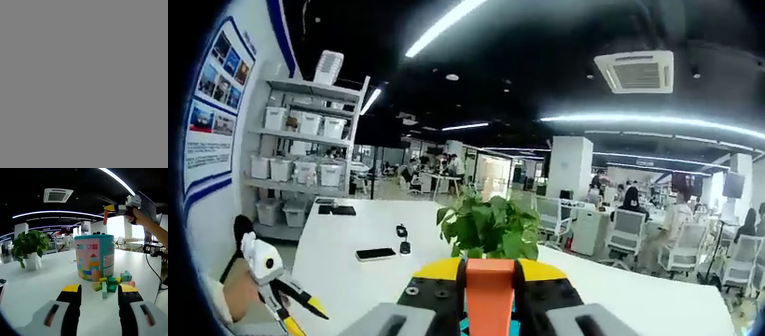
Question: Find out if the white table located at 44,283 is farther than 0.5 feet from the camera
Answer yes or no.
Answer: yes

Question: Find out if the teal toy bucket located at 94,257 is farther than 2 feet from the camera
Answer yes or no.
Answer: no

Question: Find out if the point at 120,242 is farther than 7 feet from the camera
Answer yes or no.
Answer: yes

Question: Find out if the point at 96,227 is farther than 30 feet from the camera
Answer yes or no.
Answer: no

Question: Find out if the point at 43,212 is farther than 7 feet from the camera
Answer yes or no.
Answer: yes

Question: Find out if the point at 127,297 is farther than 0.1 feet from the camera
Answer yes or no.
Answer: yes

